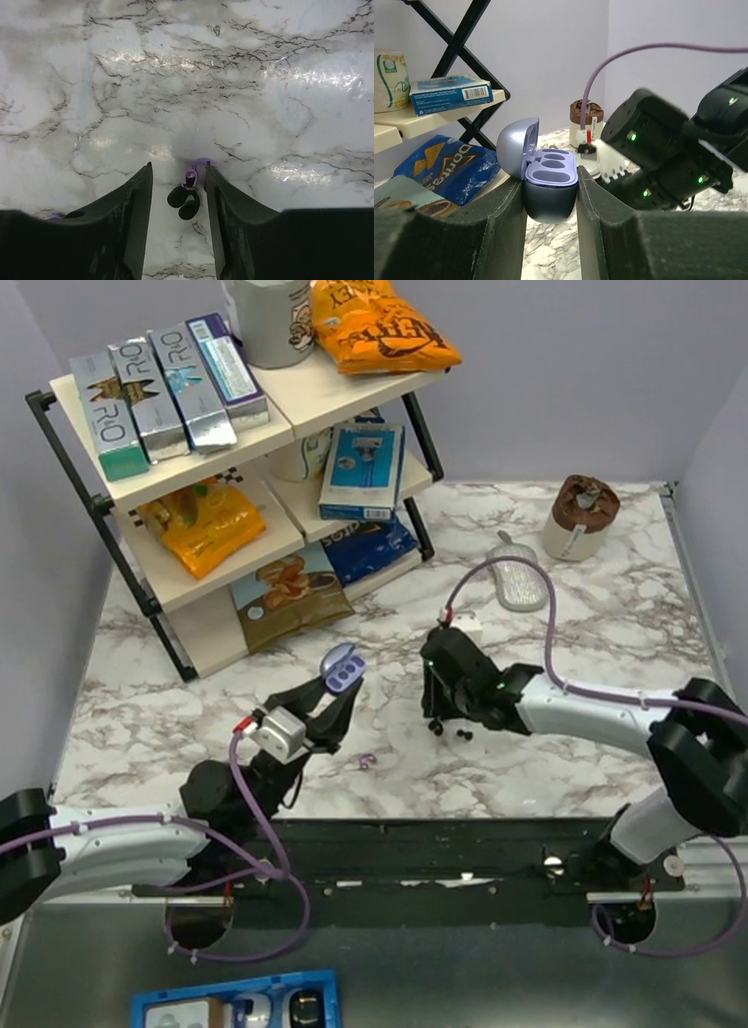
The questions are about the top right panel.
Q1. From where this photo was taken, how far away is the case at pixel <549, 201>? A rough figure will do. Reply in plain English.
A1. Looks like 4 inches.

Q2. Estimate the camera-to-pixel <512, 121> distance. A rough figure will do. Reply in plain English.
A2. Roughly 31 inches.

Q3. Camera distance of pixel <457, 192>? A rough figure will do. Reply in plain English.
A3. Pixel <457, 192> sits about 18 inches away.

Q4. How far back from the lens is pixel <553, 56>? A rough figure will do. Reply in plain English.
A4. 31 inches, roughly.

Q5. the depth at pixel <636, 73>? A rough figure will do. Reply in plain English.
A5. Somewhere near 33 inches.

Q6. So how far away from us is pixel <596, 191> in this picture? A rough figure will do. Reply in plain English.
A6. The depth is 4 inches.

